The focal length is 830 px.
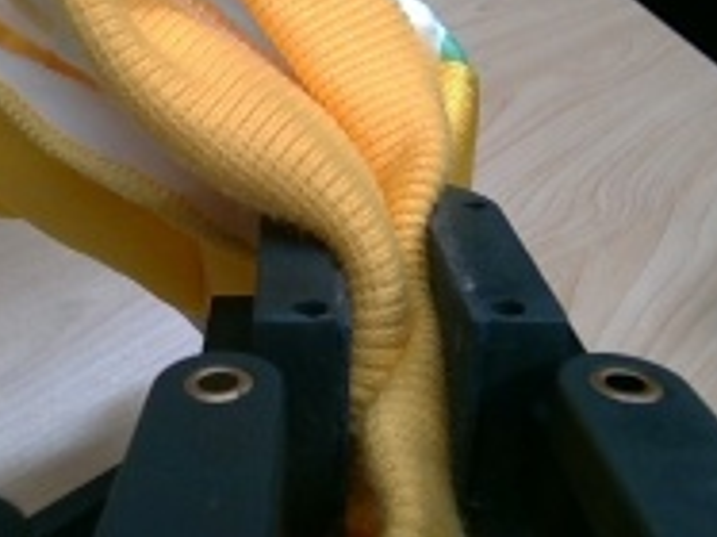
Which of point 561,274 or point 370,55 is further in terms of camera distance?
point 561,274

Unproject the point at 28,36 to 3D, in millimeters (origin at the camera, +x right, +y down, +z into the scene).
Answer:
(-44, -31, 105)

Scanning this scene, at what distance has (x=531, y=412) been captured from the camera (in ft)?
0.271

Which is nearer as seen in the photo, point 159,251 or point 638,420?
point 638,420

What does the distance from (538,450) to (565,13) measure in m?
0.476

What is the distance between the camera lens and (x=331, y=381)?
0.262 feet

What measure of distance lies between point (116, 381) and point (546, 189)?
0.755 ft

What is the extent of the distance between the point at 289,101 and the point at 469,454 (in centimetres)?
4.3

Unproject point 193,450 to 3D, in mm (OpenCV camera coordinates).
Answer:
(-13, 14, 64)

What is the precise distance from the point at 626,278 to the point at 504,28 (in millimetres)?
172

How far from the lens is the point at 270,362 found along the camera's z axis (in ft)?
0.257

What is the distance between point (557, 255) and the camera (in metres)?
0.390

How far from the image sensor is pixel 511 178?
1.349 ft

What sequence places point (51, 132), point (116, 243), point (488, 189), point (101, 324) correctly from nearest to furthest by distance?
point (51, 132)
point (116, 243)
point (101, 324)
point (488, 189)

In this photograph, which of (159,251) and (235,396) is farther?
(159,251)

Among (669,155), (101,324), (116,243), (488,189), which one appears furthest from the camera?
(669,155)

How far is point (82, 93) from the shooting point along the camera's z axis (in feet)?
0.345

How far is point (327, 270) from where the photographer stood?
0.286 feet

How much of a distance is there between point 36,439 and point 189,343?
0.208ft

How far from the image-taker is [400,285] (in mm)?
93

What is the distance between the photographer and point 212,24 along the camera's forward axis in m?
0.100

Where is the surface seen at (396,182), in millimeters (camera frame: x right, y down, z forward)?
(5, -11, 105)

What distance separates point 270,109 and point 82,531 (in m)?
0.048
